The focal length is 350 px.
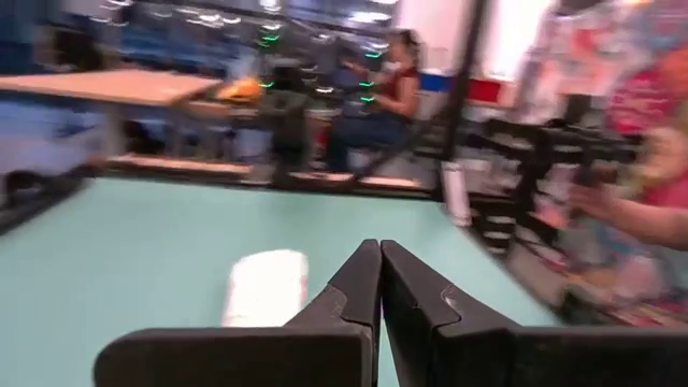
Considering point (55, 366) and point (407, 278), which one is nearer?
point (407, 278)

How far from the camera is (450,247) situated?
61.5 cm

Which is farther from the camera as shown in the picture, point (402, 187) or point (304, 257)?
point (402, 187)

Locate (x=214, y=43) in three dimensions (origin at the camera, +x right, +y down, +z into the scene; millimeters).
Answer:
(-1225, -1413, 3197)

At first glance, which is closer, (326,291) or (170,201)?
(326,291)

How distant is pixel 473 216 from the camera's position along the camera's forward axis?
2.872 ft

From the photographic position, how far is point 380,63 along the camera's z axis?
2.718 meters

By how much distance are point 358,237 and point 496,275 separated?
0.754ft

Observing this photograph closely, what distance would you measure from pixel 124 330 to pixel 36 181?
1.373ft

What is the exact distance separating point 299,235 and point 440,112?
0.451 meters

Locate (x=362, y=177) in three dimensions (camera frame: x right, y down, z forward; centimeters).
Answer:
(3.8, -4.4, 83.3)

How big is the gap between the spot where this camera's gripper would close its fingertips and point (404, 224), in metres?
0.584

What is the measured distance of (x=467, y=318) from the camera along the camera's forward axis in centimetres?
6.0

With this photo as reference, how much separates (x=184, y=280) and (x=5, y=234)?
265mm

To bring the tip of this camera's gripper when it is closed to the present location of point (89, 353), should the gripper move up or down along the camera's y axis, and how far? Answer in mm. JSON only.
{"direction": "down", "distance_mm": 124}

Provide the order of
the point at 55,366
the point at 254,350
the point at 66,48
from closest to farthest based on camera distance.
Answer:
the point at 254,350
the point at 55,366
the point at 66,48

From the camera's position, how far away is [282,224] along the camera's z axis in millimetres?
611

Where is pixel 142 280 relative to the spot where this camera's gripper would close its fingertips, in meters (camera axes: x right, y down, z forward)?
(-0.259, 0.083, 0.311)

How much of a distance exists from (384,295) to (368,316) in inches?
1.16

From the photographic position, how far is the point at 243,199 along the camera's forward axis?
2.262 ft

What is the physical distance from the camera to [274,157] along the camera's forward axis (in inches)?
29.71

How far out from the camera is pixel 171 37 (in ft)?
10.323

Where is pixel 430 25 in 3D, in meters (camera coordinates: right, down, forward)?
(0.788, -1.611, 3.258)

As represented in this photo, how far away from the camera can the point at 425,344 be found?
0.063 metres

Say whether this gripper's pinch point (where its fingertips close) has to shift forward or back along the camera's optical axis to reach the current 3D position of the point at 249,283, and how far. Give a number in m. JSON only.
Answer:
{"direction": "forward", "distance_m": 0.281}

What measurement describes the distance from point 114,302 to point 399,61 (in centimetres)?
266.4

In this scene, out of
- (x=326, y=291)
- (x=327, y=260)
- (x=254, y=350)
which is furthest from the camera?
(x=327, y=260)
